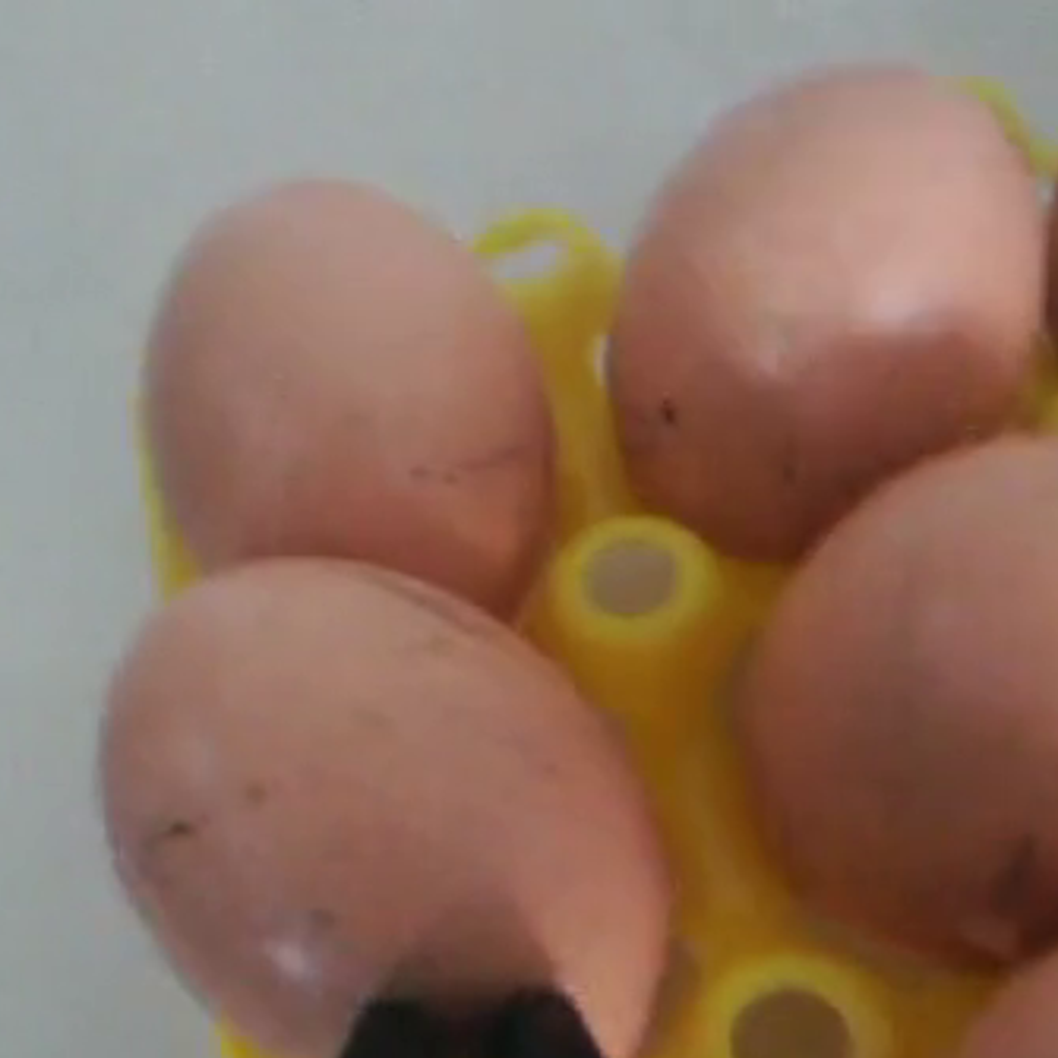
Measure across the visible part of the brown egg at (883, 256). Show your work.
Real span ≈ 4.6 cm
Edge pixels: (620, 424), (1028, 165)
Apparent span = √((1028 − 620)² + (424 − 165)²) = 483 px
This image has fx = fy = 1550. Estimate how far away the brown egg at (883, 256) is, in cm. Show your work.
Distance = focal length × real span / apparent span = 1550 × 4.6 / 483 = 14.8 cm
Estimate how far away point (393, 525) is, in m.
0.146
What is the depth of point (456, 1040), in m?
0.107
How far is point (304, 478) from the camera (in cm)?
14.6
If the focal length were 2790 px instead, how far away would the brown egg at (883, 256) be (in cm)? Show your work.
Distance = focal length × real span / apparent span = 2790 × 4.6 / 483 = 26.6 cm
